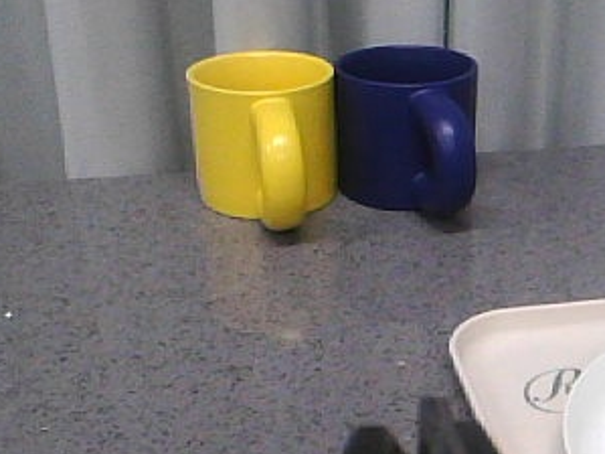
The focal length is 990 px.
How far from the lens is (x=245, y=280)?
54.0 cm

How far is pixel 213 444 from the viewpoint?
40.9 centimetres

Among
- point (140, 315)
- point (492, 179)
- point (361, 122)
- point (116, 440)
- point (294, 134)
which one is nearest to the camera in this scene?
point (116, 440)

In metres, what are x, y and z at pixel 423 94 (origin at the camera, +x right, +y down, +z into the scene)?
(0.070, -0.076, 0.568)

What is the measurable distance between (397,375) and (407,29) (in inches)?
11.48

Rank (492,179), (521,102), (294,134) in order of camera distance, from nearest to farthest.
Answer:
(294,134) → (492,179) → (521,102)

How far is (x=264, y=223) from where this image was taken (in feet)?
1.893

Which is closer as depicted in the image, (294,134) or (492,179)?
(294,134)

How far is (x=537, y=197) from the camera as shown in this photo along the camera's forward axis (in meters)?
0.618

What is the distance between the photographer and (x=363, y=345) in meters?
0.472

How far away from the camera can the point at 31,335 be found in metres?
0.501

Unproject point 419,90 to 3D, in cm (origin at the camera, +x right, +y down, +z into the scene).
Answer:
(6.8, -7.9, 57.1)

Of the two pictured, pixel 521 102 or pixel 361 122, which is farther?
pixel 521 102

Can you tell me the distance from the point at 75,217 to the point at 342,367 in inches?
9.59

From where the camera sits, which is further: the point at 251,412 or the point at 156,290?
the point at 156,290

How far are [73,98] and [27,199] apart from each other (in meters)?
0.072

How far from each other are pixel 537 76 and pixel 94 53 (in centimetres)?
29.6

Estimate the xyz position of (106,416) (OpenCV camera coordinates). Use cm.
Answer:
(-8.3, 8.1, 43.3)

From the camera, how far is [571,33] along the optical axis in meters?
0.674

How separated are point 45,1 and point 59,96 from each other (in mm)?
61

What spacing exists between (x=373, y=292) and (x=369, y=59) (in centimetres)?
19.5

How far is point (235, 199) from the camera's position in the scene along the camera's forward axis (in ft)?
2.000

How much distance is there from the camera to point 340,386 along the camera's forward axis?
1.448 feet
